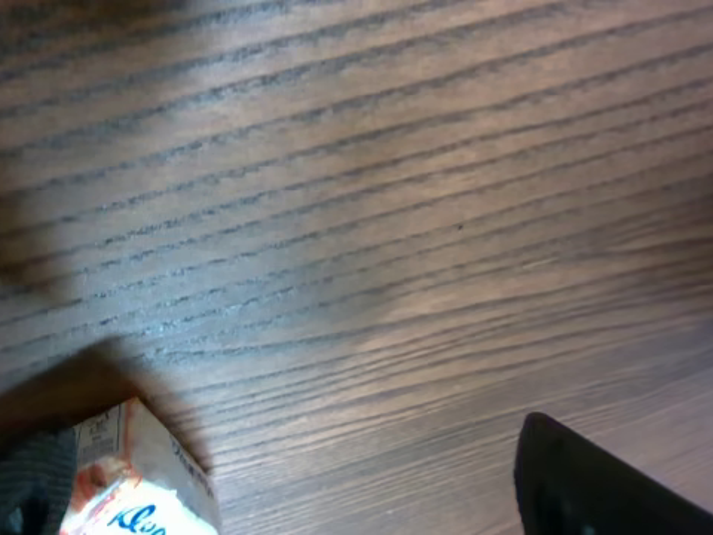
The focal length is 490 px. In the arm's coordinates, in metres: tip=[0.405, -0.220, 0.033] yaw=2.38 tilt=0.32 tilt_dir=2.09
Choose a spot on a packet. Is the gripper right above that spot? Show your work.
Packet: at (141, 492)
Going straight down, the gripper lands at: (238, 322)
Error right in the image ≈ -0.030 m
Error up in the image ≈ -0.025 m
Image right, in the arm's axes = (cos(yaw), sin(yaw)) = (cos(2.38), sin(2.38)) = (-0.724, 0.690)
Image up, in the arm's axes = (-sin(yaw), cos(yaw)) = (-0.690, -0.724)
Move = error right × image right + error up × image up = -0.030 × (-0.724, 0.690) + (-0.025) × (-0.690, -0.724) = (0.039, -0.003) m
Target = tip + move = (0.405, -0.220) + (0.039, -0.003) = (0.444, -0.223) m
Length of the move = √(0.039² + (-0.003)²) = 0.039 m
Lined up (within 0.02 m)? 0.039 ≥ 0.02, so no
